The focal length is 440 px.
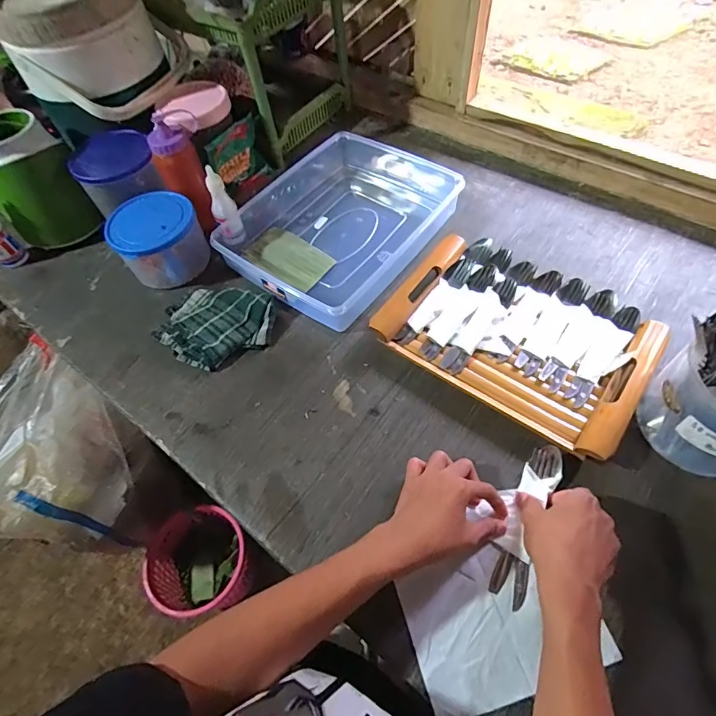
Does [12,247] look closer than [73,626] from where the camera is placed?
Yes

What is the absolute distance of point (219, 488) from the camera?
55.6 cm

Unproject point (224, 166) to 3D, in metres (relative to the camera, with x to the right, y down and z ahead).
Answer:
(-0.248, -0.357, 0.798)

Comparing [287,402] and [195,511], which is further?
[195,511]

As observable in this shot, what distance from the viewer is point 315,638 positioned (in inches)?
15.87

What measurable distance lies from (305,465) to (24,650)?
1.430 metres

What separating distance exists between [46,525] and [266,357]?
71.4 centimetres

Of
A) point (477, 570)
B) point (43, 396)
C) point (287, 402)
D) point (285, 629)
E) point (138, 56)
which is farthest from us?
point (43, 396)

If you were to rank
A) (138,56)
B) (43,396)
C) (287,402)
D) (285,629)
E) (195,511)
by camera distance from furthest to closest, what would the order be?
(195,511) → (43,396) → (138,56) → (287,402) → (285,629)

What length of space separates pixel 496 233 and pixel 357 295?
0.275m

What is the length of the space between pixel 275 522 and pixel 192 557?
0.922 meters

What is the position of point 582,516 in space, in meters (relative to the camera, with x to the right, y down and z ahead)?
(0.214, 0.151, 0.423)

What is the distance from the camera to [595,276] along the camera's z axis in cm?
68.8

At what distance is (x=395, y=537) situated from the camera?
1.453 feet

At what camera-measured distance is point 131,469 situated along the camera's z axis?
43.99 inches

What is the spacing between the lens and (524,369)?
0.594m

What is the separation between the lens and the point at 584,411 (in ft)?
1.841

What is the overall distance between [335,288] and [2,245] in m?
0.584

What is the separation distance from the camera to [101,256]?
2.594ft

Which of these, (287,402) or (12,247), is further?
(12,247)

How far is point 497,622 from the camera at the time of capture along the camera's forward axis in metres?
0.459

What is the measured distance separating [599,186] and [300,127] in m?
0.600

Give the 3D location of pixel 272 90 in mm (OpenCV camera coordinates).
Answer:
(-217, -685, 1095)
